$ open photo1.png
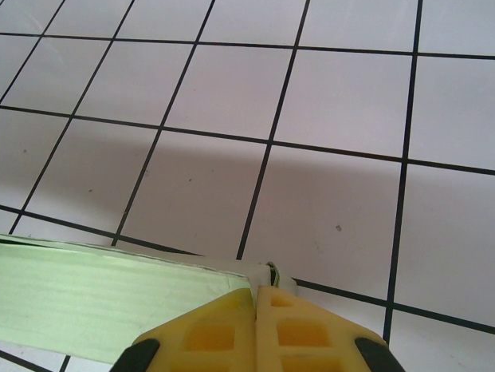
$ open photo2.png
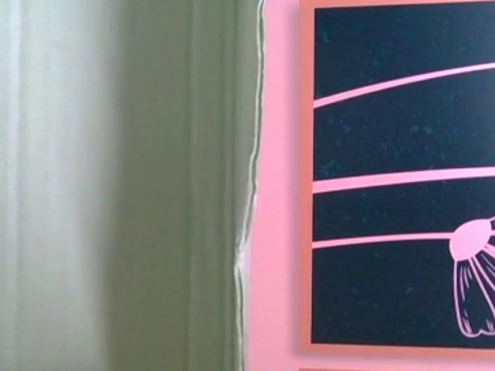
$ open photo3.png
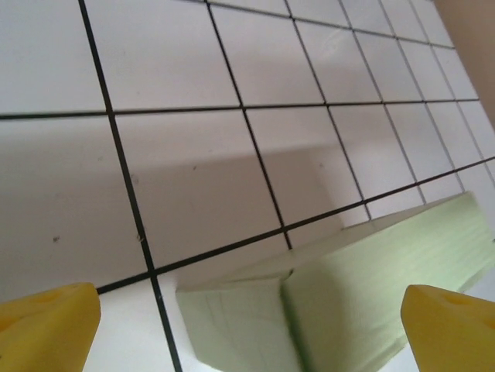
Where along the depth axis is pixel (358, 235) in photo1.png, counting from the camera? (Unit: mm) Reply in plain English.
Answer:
The depth is 211 mm.
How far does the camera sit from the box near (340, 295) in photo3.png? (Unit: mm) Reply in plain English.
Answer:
Its depth is about 103 mm.
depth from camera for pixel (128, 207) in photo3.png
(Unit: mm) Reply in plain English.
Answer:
Roughly 177 mm from the viewpoint.
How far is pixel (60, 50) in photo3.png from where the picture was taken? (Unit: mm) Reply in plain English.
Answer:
The depth is 184 mm.
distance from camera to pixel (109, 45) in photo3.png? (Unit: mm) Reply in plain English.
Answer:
Close to 201 mm.
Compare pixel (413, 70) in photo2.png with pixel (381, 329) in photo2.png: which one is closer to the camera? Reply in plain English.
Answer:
Pixel (413, 70) in photo2.png, I think.
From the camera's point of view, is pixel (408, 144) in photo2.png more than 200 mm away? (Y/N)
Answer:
Y.
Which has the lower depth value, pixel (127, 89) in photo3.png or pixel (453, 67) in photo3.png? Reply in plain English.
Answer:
Pixel (127, 89) in photo3.png, it seems.
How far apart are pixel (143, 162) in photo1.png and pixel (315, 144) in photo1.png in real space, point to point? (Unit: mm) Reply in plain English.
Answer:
Straight line: 143 mm.
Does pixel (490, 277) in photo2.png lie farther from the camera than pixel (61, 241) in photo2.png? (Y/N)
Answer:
Y.
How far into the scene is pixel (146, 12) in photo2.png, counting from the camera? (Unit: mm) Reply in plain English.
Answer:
About 120 mm.
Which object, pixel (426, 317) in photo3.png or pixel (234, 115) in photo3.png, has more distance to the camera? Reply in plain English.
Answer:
Pixel (234, 115) in photo3.png.
